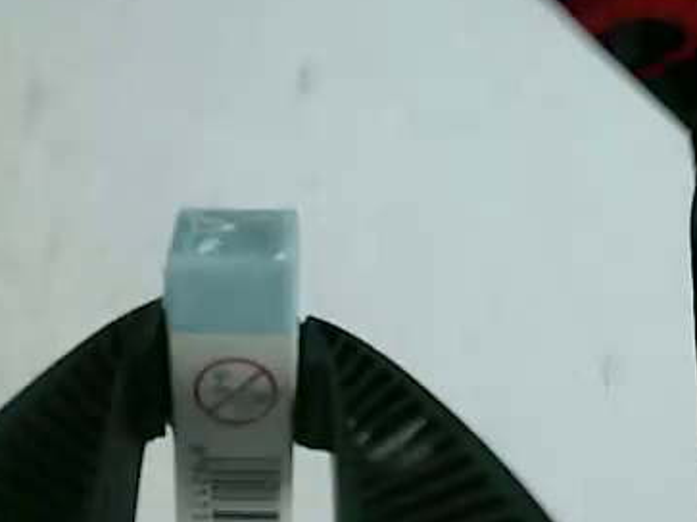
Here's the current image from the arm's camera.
viewer distance to the spot at pixel (373, 467) = 0.101m
the spot at pixel (183, 131) depth (from camera) = 0.338m
the spot at pixel (248, 202) vs the spot at pixel (519, 261) closest = the spot at pixel (248, 202)
farther object (the spot at pixel (400, 119) | the spot at pixel (617, 0)) = the spot at pixel (617, 0)
straight-line distance the spot at pixel (321, 52) to the spot at pixel (373, 467) = 0.322m
the spot at pixel (519, 261) to the spot at pixel (183, 131) straight line = 0.201m
